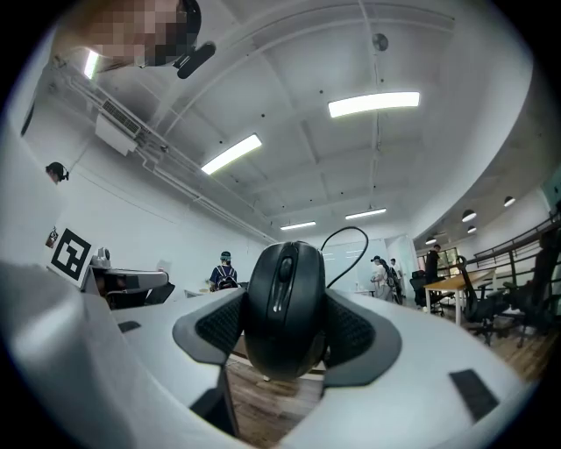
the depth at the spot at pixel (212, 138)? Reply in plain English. It's roughly 2.25 m from the lens.
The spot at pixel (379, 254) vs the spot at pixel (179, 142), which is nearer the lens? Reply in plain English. It looks like the spot at pixel (179, 142) is nearer.
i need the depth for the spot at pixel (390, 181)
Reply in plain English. About 3.36 m.
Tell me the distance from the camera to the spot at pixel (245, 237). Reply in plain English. The spot at pixel (245, 237) sits about 4.71 m away.
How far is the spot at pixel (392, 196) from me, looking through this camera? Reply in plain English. It's about 3.80 m away.
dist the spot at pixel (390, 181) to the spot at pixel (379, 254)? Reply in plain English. Around 2.39 m, point to point.
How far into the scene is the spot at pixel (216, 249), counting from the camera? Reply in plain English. The depth is 3.50 m.
